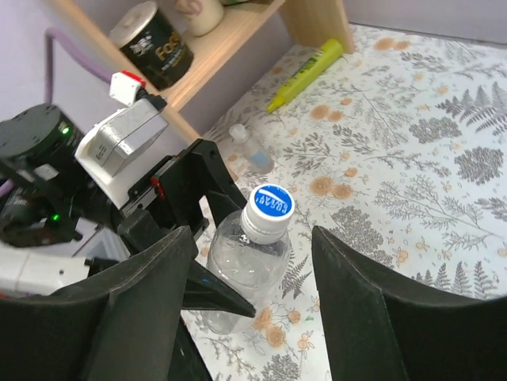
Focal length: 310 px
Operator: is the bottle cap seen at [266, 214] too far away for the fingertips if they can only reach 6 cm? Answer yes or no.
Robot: no
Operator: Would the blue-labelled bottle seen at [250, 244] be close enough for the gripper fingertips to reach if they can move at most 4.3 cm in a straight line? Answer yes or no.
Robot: no
